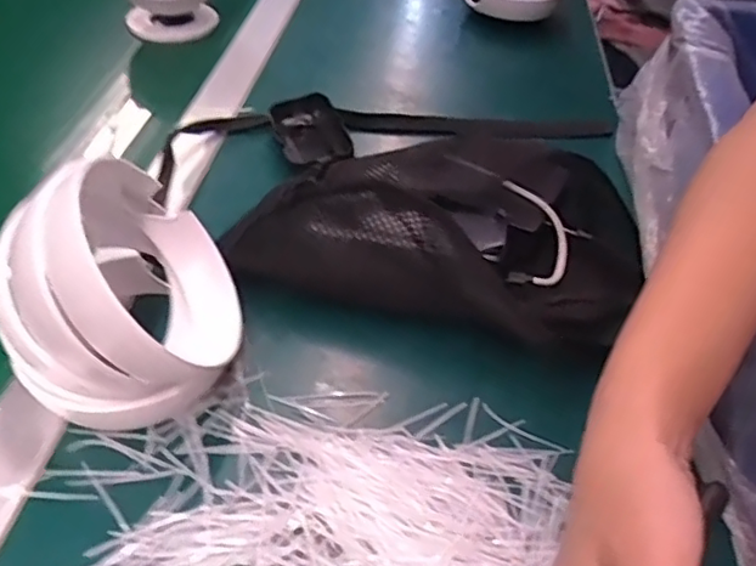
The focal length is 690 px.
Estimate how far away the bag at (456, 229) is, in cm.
44.7
